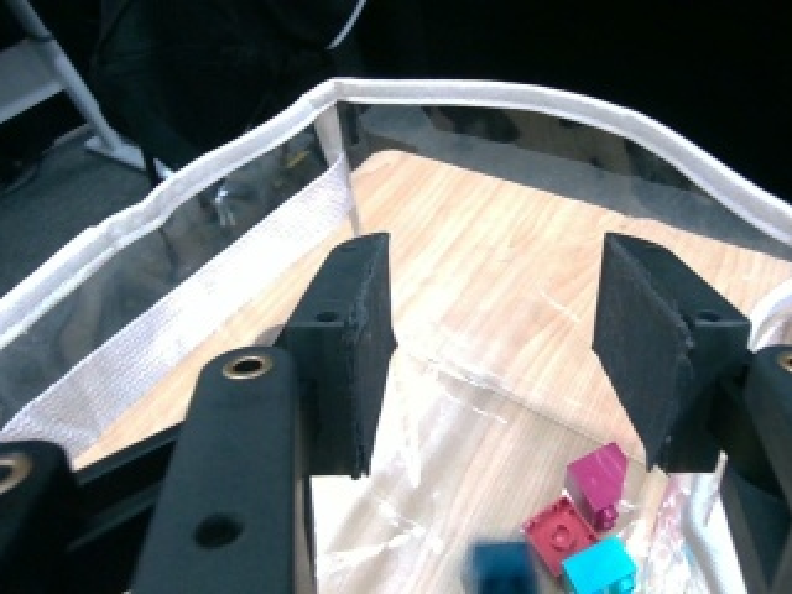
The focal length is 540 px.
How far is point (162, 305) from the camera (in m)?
0.223
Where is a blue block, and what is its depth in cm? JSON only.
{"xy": [597, 568], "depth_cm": 26.1}
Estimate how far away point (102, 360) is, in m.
0.201
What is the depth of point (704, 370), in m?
0.081
